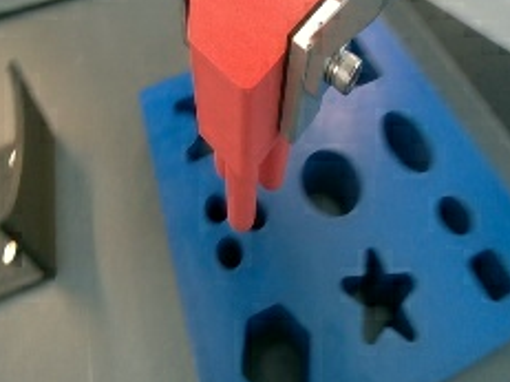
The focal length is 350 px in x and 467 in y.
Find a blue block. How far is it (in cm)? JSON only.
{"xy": [383, 268], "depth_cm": 21.8}
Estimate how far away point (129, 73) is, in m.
0.38
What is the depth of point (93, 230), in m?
0.29
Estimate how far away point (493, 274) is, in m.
0.22
